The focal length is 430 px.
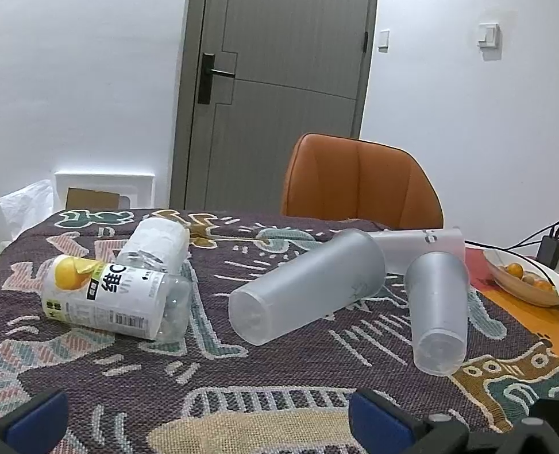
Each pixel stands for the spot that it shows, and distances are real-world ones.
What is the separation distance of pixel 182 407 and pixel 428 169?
147.4cm

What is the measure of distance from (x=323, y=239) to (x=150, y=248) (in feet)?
1.162

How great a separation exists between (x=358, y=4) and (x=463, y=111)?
0.896 m

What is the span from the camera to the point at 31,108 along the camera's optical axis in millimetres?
1598

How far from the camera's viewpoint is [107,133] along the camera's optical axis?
1747mm

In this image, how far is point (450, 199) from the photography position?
143.4 cm

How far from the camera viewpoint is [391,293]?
0.549m

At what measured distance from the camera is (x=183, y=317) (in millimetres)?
362

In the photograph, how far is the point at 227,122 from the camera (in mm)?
1900

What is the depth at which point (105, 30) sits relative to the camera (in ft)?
5.257

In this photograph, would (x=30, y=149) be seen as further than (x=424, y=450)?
Yes

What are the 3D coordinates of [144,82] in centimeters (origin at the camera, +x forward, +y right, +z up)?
(172.9, -56.2, 64.5)

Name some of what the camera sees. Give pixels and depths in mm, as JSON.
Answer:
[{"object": "smaller cup", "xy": [438, 311], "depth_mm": 403}, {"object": "orange chair", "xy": [358, 182], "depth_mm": 1129}, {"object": "fruit bowl", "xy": [528, 276], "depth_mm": 697}, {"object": "large cup", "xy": [304, 285], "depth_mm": 414}]

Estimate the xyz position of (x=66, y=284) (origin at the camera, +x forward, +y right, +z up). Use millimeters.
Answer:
(330, -180, -46)

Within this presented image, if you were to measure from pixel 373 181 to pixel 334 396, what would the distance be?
869 mm

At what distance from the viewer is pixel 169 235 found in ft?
1.447

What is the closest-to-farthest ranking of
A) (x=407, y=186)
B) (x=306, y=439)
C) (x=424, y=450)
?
(x=424, y=450) < (x=306, y=439) < (x=407, y=186)

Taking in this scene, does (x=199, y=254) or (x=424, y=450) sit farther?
(x=199, y=254)
